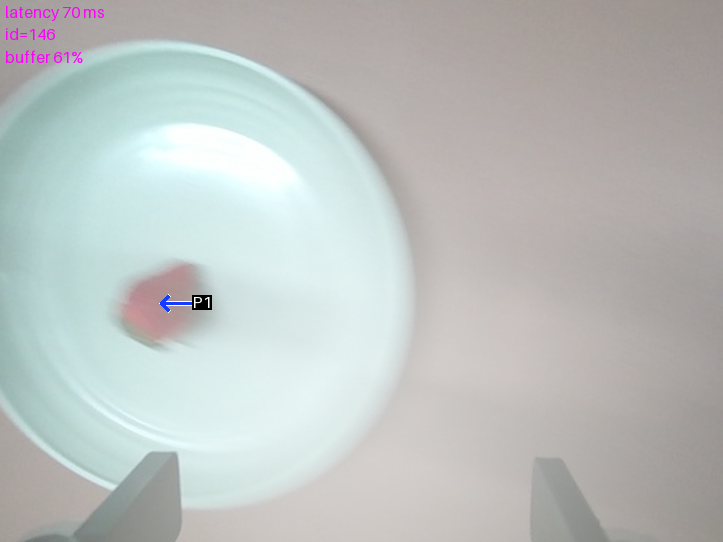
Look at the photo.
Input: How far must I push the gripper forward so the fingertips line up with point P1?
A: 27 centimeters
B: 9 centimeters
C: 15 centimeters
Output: B: 9 centimeters
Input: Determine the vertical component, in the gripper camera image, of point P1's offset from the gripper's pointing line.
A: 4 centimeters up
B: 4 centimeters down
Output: A: 4 centimeters up
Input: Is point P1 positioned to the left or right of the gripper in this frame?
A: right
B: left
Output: B: left
